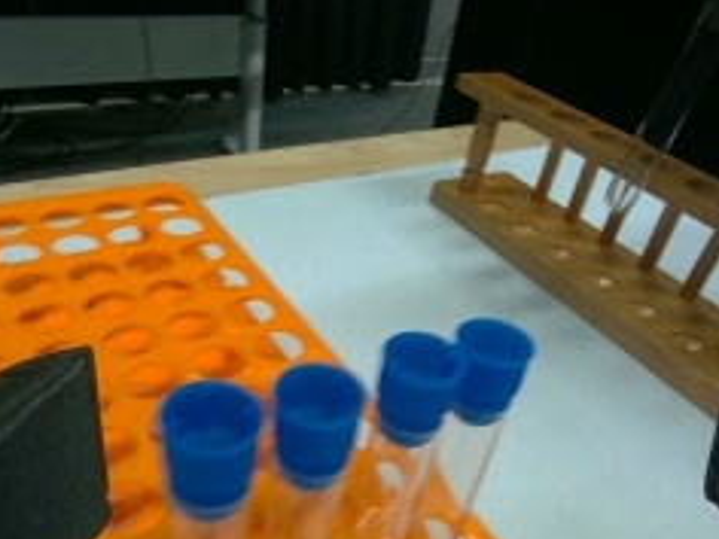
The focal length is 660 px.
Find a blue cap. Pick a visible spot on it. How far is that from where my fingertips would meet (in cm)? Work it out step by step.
Where the fingertips would meet: pixel (403, 365), depth ≈ 11.2 cm
Blue cap: pixel (211, 412), depth ≈ 10.6 cm
Ahead = object depth - fingertip depth = 10.6 - 11.2 = -0.6 cm
Right of the fingertips ≈ -3.1 cm
Down from the fingertips ≈ 0.7 cm
Total distance = √(ahead² + right² + down²) = √((-0.6)² + (-3.1)² + 0.7²) = 3.2 cm
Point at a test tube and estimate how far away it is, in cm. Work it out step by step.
Location: (318, 394)
Edges: (269, 498), (337, 512)
Apparent size = √((337 - 269)² + (512 - 498)²) = 69 px
Actual size ≈ 1.3 cm
Depth = focal length × actual size / apparent size = 660 × 1.3 / 69 = 12.4 cm
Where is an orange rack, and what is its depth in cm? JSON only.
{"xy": [108, 269], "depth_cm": 26.0}
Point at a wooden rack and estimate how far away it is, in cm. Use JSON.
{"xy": [647, 309], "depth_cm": 35.4}
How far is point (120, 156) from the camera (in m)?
1.854
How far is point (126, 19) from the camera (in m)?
1.565
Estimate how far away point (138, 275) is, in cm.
25.6
